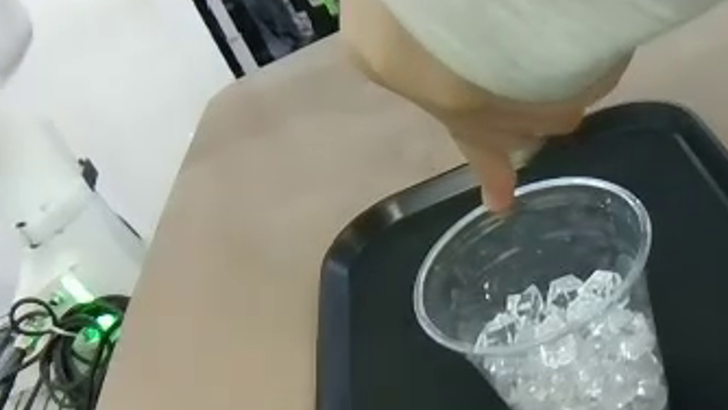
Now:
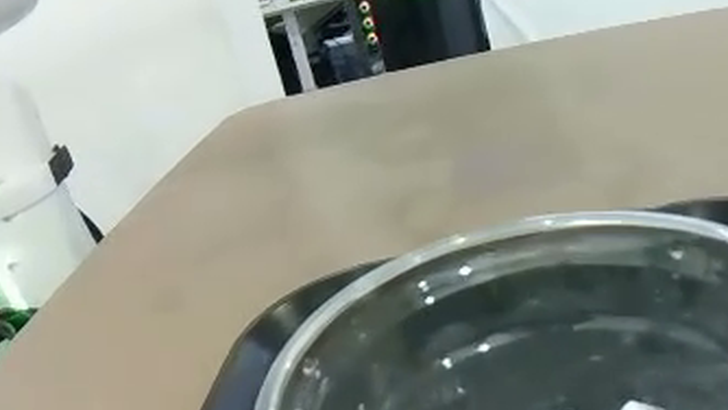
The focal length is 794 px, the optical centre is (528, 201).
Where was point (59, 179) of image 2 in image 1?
[92, 186]
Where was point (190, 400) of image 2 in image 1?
[302, 311]
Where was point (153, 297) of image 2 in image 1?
[232, 255]
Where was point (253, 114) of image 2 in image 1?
[232, 94]
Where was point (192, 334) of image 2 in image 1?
[280, 271]
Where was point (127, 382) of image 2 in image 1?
[247, 315]
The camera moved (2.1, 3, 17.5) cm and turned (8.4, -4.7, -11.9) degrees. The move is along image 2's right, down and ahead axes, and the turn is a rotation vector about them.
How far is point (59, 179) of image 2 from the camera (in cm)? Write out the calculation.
Match in image 1: (92, 186)
Lens distortion: too large to triangulate
Estimated depth ≈ 65.2 cm
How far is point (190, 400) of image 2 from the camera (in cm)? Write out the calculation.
Match in image 1: (302, 311)
Lens distortion: too large to triangulate
Estimated depth ≈ 31.1 cm
